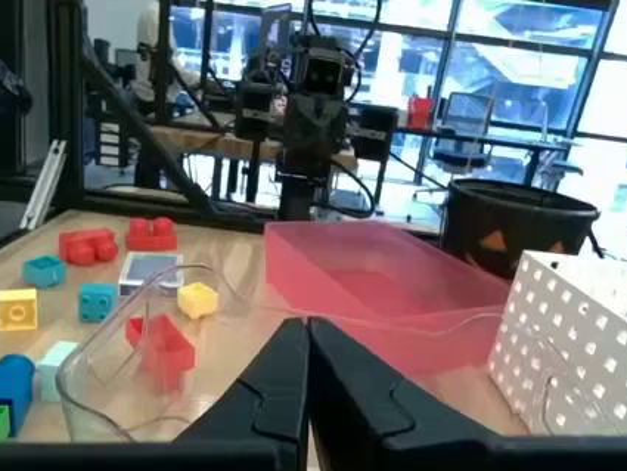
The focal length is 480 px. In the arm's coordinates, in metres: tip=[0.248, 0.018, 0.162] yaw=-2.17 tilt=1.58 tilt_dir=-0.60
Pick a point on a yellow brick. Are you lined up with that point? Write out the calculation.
Yellow brick: pixel (16, 301)
Spot straight below the gripper: below the picture
Offset right in the picture ≈ -0.221 m
Offset up in the picture ≈ 0.285 m
Picture right, in the arm's axes = (cos(yaw), sin(yaw)) = (cos(-2.17), sin(-2.17)) = (-0.564, -0.826)
Picture up, in the arm's axes = (-sin(yaw), cos(yaw)) = (0.826, -0.564)
Move = offset right × picture right + offset up × picture up = -0.221 × (-0.564, -0.826) + 0.285 × (0.826, -0.564) = (0.360, 0.022) m
New position = tip + move = (0.248, 0.018) + (0.360, 0.022) = (0.608, 0.040) m
Length of the move = √(0.360² + 0.022²) = 0.361 m
Lined up (within 0.02 m)? 0.361 ≥ 0.02, so no
